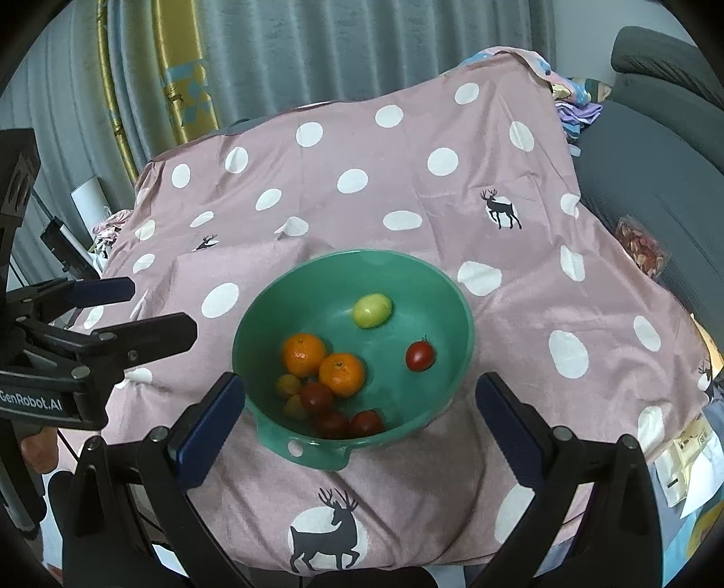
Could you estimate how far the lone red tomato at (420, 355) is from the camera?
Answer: 25.8cm
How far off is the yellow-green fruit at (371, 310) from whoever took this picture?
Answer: 29.7cm
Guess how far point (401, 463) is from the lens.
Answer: 20.1cm
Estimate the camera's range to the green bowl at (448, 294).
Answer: 24.6cm
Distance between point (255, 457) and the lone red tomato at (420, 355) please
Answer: 18.4cm
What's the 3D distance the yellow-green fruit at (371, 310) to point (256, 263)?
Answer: 22.9cm
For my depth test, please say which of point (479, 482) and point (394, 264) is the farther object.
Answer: point (394, 264)
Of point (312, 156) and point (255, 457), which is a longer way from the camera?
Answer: point (312, 156)
